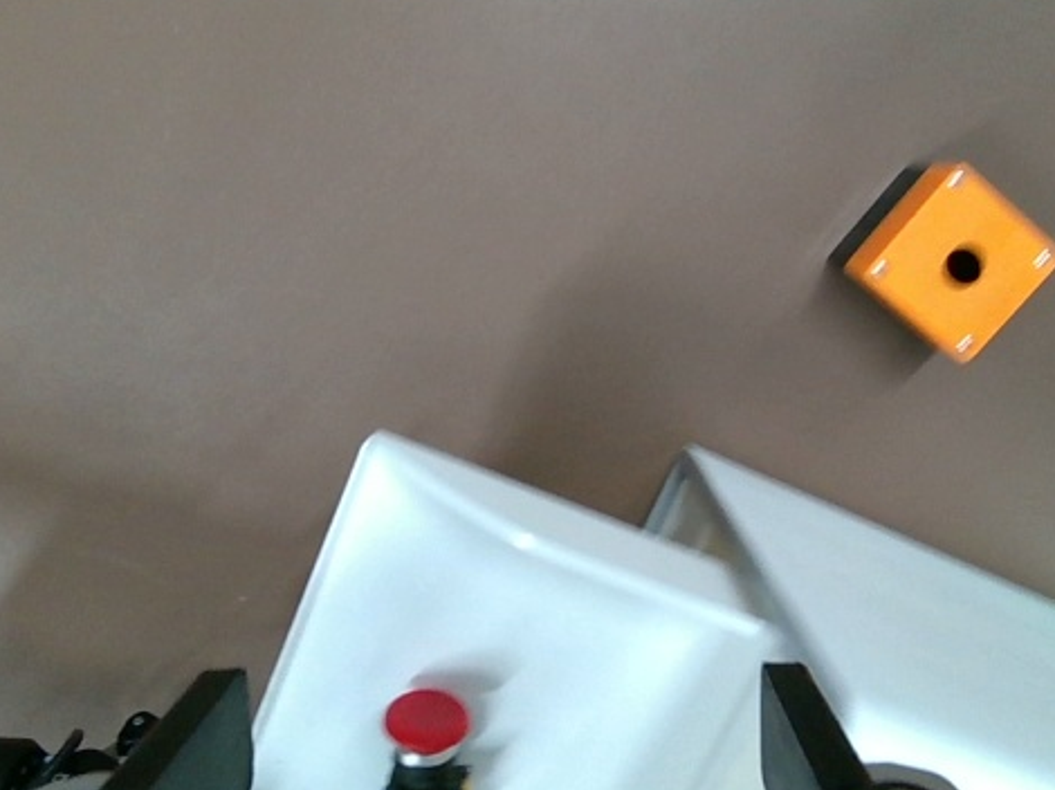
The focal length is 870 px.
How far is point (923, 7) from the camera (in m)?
0.476
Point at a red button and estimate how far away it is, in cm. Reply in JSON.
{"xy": [429, 721], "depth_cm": 37.5}
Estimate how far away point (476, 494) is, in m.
0.364
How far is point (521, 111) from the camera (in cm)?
48.5
